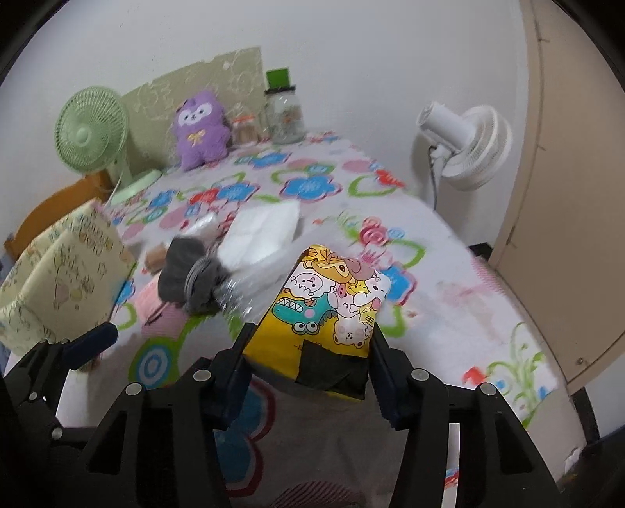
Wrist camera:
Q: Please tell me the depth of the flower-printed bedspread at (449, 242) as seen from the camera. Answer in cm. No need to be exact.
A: 20 centimeters.
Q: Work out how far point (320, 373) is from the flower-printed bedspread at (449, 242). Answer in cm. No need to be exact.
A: 19 centimeters.
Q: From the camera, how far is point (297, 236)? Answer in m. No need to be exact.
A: 0.24 meters.
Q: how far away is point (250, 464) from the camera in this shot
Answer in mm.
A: 95 millimeters.
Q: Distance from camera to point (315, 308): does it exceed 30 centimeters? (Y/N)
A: N.
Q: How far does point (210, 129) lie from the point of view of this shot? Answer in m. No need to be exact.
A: 0.47 meters.
